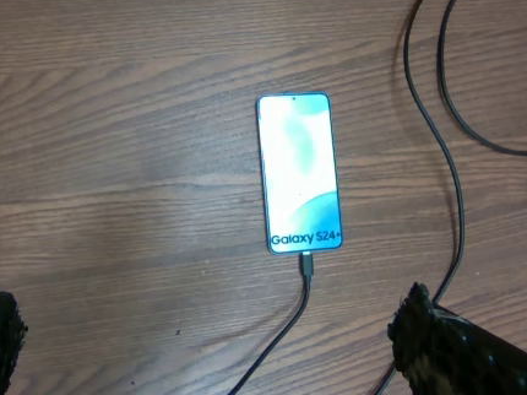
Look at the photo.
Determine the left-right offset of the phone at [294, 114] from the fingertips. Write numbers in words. right by eight centimetres
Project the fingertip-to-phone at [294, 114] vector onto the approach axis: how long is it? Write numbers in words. thirty-two centimetres
